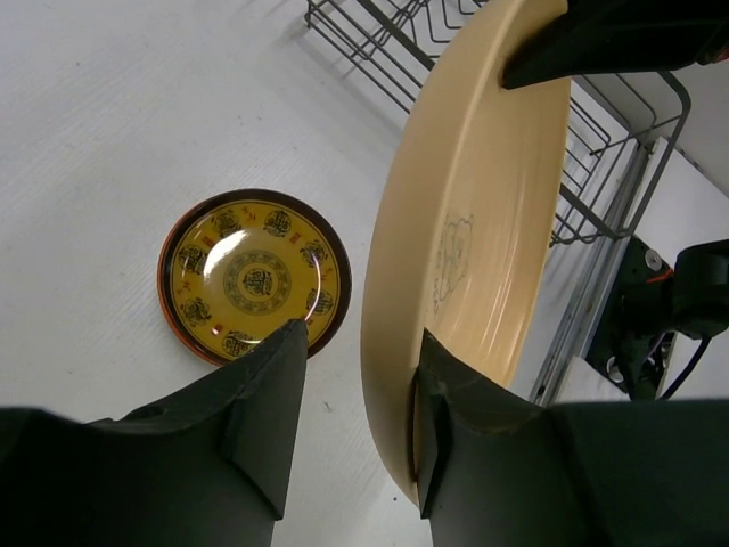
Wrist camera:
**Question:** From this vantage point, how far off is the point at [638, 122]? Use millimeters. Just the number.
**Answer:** 618

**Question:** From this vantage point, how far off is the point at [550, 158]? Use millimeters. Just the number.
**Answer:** 238

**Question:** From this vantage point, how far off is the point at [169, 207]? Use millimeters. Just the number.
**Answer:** 382

